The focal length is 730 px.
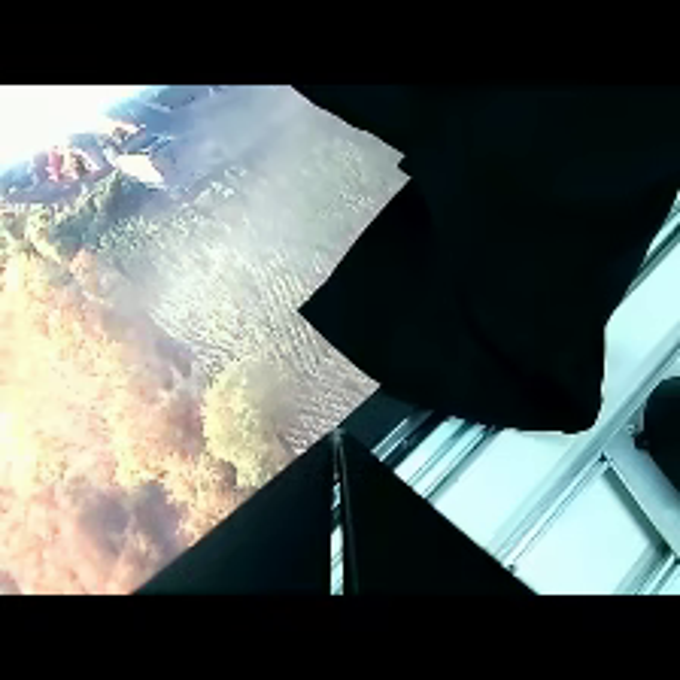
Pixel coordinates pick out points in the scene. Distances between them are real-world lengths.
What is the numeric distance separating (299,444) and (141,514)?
123 millimetres

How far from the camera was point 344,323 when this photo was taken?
1.856ft

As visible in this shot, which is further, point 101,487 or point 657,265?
point 657,265

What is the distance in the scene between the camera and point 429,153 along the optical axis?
58.9cm

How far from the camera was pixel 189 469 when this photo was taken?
0.504 metres

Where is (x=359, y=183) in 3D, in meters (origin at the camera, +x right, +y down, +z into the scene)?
(0.035, -0.137, 0.594)

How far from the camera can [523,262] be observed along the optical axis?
604mm

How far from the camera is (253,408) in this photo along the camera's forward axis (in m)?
0.529

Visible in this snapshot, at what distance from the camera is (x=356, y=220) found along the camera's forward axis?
0.586m

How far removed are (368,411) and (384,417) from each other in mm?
13

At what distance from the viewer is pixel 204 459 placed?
0.509 meters

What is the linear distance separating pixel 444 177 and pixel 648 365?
0.266 meters

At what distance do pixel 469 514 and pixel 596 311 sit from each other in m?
0.209

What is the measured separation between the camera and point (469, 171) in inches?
23.09

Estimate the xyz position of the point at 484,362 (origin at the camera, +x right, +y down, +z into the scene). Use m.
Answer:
(0.135, 0.009, 0.591)

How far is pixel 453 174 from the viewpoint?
58.8cm

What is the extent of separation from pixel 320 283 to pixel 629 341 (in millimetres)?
303

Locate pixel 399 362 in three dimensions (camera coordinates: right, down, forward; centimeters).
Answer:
(6.4, 0.8, 57.3)

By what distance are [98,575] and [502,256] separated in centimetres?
39.0
